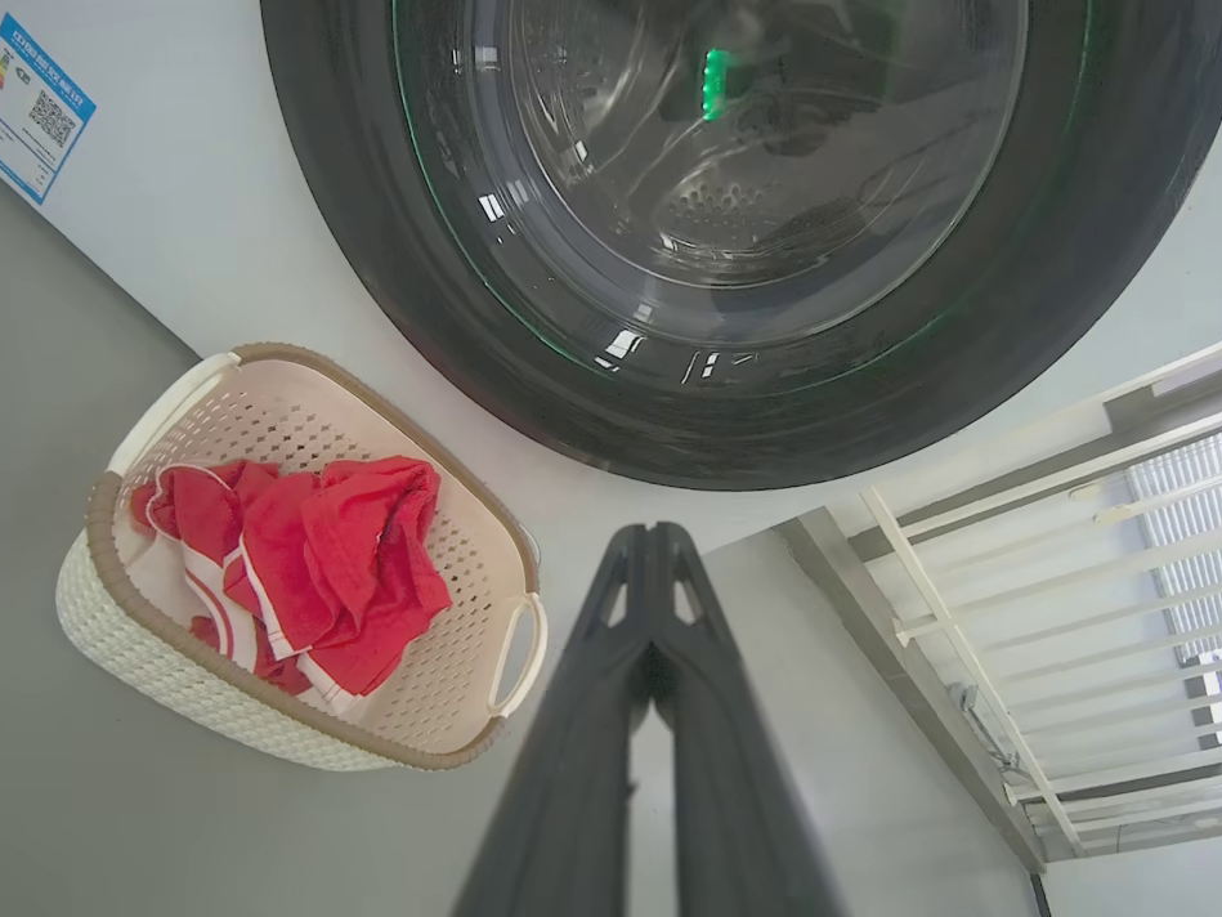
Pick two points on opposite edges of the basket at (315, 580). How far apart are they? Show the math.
Real size ≈ 25.7 cm
Edge pixels: (216, 730), (417, 429)
Apparent size = √((417 - 216)² + (730 - 429)²) = 362 px
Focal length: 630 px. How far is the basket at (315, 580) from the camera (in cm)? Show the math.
Depth = focal length · real size / apparent size = 630 · 25.7 / 362 = 44.7 cm
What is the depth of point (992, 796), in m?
2.14
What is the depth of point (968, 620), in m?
1.89
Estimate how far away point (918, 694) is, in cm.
188.0
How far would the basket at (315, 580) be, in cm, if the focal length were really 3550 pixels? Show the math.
Depth = focal length · real size / apparent size = 3550 · 25.7 / 362 = 252.0 cm
